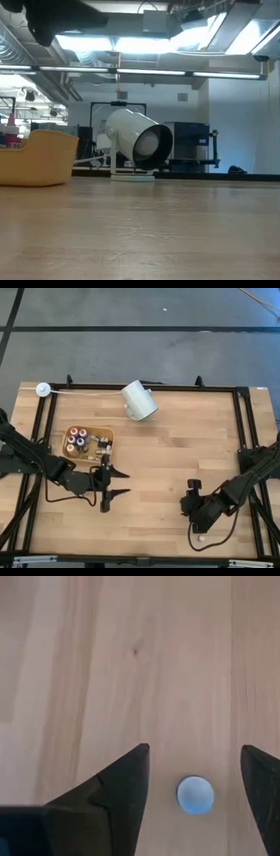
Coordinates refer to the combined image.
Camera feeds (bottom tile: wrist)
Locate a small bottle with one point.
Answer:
(195, 794)

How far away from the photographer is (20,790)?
0.158 m

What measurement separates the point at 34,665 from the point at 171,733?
100 millimetres

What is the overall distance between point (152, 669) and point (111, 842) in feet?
0.393

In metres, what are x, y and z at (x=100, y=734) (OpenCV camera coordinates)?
(-0.023, 0.012, 0.159)

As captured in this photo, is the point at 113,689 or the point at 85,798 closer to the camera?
the point at 85,798

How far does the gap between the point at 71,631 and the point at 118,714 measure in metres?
0.066

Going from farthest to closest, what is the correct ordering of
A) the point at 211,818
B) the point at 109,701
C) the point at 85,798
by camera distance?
the point at 109,701 > the point at 211,818 > the point at 85,798

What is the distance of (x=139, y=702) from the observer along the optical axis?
0.161 meters

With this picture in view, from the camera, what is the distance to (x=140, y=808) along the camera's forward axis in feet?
0.289

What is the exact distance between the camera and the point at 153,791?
14.8 centimetres

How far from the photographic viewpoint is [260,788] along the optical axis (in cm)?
8.1

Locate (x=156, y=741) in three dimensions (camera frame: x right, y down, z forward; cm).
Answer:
(1.1, 1.5, 15.4)

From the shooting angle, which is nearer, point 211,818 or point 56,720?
point 211,818

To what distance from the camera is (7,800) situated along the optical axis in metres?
0.158

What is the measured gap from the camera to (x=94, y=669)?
0.554 ft

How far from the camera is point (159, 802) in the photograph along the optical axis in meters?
0.147

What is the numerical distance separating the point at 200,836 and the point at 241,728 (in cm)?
6.8
